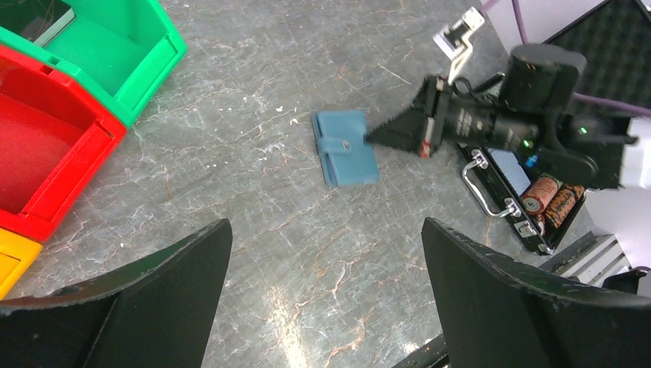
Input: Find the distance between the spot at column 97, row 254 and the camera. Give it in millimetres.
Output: Roughly 303 millimeters
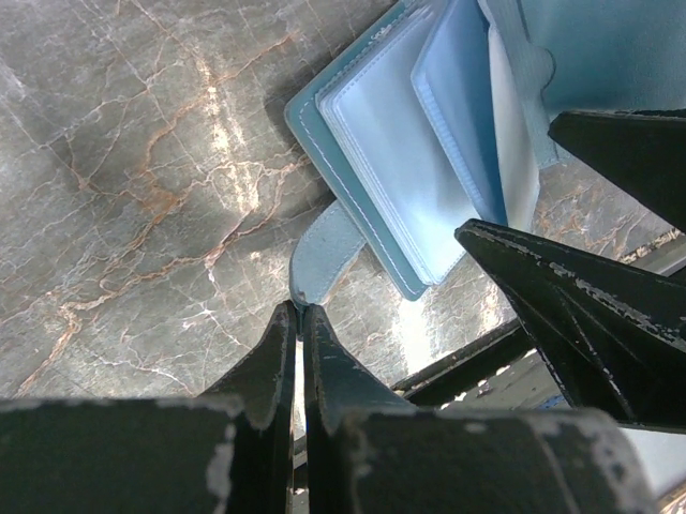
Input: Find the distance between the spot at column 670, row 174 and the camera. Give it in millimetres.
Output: Roughly 177 millimeters
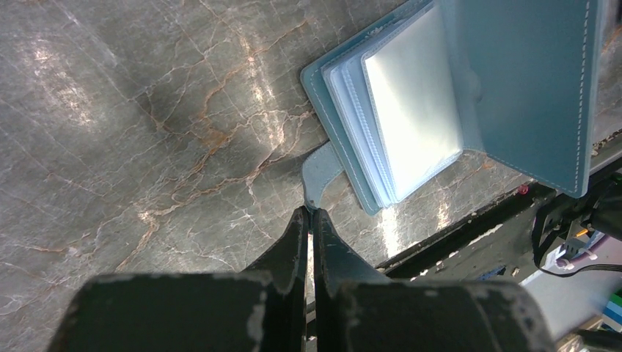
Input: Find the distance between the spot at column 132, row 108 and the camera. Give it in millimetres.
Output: Roughly 126 millimeters
